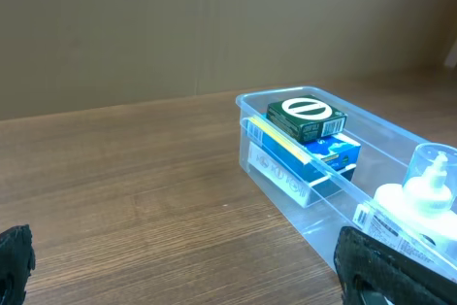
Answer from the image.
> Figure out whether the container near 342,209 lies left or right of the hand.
right
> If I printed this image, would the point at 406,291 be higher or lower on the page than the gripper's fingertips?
lower
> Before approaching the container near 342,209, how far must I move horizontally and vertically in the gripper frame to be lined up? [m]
0.130 m right, then 0.100 m down
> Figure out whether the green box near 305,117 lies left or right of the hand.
right
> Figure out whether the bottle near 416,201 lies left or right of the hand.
right
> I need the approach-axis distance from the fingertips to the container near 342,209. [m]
roughly 0.134 m
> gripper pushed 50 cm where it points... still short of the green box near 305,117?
nope
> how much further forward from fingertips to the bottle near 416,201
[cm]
roughly 10.5 cm
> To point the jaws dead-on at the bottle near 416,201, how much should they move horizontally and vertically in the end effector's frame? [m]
0.163 m right, then 0.069 m down
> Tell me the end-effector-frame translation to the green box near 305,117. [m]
0.133 m right, then 0.068 m down, then 0.251 m forward
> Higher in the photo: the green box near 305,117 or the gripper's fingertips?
the green box near 305,117
